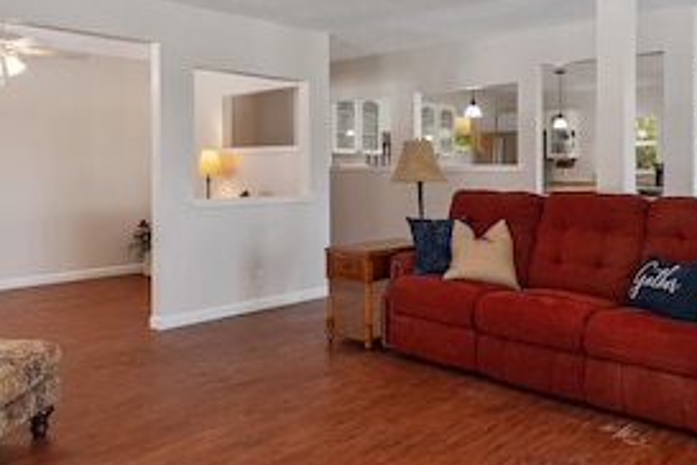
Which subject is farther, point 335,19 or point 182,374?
point 335,19

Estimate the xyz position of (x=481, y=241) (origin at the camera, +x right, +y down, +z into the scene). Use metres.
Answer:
(0.85, 0.03, 4.43)

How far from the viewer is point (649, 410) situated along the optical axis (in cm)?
337

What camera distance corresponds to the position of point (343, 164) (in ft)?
27.3

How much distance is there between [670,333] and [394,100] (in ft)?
16.3

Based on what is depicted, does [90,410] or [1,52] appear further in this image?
[1,52]

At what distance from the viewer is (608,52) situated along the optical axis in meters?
4.54

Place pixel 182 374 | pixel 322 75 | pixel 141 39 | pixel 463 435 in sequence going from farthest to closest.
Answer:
pixel 322 75 → pixel 141 39 → pixel 182 374 → pixel 463 435

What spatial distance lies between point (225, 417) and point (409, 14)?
3.65 metres

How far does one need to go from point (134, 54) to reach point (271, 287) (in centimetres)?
326

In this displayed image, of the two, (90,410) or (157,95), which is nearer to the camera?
(90,410)

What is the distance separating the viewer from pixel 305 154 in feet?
21.4

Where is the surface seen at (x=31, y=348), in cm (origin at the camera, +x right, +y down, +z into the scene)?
(-142, 50, 324)

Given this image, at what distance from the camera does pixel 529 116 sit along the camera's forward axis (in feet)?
21.1

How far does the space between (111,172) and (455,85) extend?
3.97 m

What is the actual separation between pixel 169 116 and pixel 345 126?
133 inches

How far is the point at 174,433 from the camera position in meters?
3.42

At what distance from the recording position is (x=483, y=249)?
4.39 meters

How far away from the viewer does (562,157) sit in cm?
1032

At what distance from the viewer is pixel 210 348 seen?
489cm

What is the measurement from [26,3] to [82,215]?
3521 mm

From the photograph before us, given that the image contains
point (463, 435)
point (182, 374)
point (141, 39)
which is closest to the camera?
point (463, 435)

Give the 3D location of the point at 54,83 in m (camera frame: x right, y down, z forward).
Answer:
(-3.14, -1.63, 7.37)
